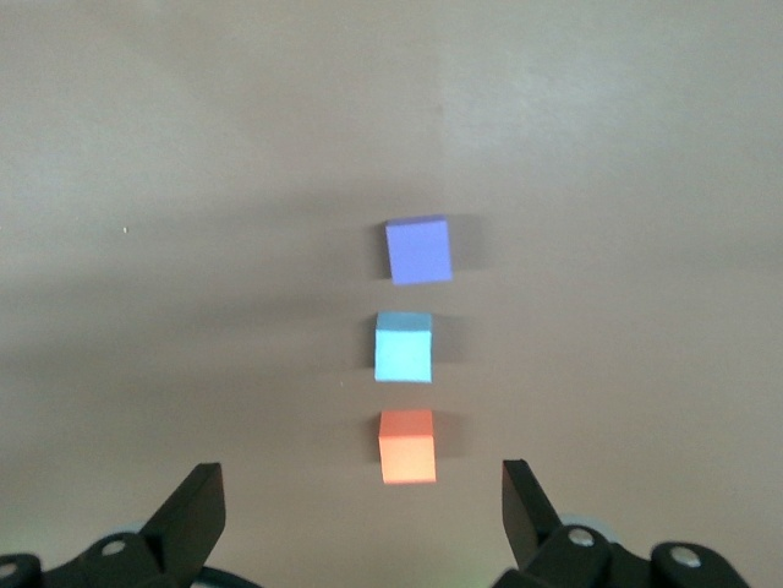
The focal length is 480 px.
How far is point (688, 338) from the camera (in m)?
0.544
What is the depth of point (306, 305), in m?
0.560
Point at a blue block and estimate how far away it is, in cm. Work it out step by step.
Position in the image: (420, 257)
Edges: (389, 253), (447, 247)
Size in pixels = sqrt((447 - 389)^2 + (253 - 247)^2) = 58 px
Real size ≈ 5.9 cm
Depth = focal length * real size / size in pixels = 480 * 5.9 / 58 = 48.8 cm
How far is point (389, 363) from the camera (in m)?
0.513
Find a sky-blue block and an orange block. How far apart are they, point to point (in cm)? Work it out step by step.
Sky-blue block: pixel (404, 333), depth ≈ 50.3 cm
Orange block: pixel (406, 440), depth ≈ 54.5 cm
Offset across the image ≈ 12.6 cm
Depth offset = 54.5 - 50.3 = 4.2 cm
Total distance = sqrt(offset across the image^2 + depth offset^2) = sqrt(12.6^2 + 4.2^2) = 13.3 cm
